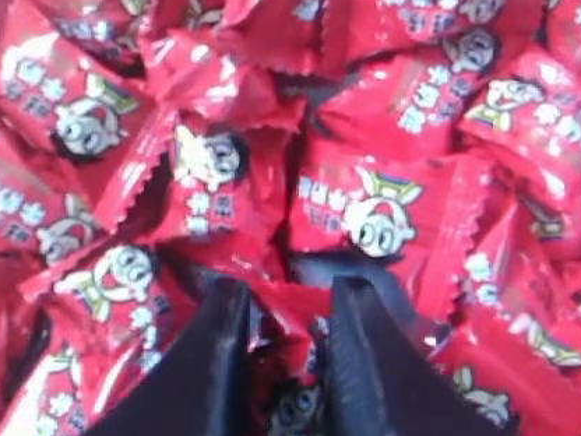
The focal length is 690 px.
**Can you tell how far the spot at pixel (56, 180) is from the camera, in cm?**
Around 13.1 cm.

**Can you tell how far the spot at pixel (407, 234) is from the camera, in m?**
0.123 m, roughly.

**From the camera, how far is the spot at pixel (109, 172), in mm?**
It's roughly 130 mm from the lens.

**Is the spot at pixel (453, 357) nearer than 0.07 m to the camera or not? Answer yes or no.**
no

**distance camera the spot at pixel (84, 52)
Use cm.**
Close to 12.4 cm.

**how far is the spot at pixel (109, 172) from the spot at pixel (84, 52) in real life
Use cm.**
That's roughly 2.3 cm.

